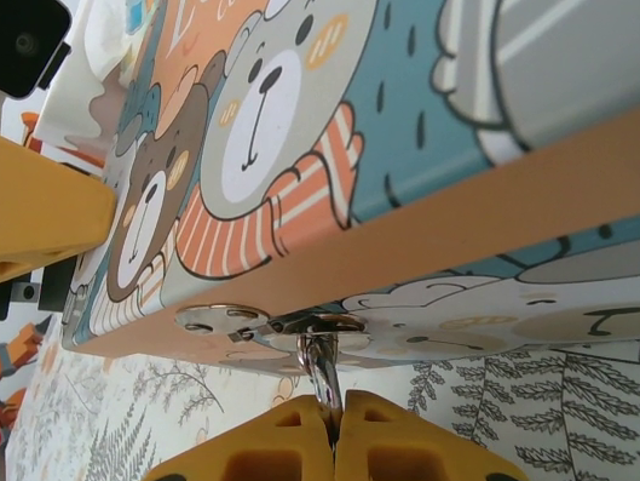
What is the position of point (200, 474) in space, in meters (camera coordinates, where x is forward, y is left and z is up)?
(0.065, 0.016, -0.032)

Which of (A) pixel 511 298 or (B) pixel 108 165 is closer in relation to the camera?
(A) pixel 511 298

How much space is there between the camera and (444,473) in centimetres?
6.5

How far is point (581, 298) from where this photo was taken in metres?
0.067

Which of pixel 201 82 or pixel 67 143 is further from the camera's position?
pixel 67 143

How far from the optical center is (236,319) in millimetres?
79

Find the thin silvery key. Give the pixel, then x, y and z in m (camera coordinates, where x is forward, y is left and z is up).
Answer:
(324, 374), at (0.087, -0.001, -0.025)

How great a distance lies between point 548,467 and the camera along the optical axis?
0.090m

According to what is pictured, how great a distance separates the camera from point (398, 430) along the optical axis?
7.5cm

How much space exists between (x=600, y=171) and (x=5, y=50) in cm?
20.8

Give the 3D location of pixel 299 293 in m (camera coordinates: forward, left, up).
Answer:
(0.068, 0.003, -0.008)

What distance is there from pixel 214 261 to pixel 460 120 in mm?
41

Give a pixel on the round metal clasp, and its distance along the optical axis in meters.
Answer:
[309,324], 0.085 meters

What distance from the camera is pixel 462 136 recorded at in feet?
0.132

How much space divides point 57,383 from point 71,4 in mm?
532

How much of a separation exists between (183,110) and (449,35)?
0.073 meters

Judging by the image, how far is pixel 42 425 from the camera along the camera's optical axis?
18.54 inches

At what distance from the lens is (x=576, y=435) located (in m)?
0.088

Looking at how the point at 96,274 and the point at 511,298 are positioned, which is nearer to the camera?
the point at 511,298
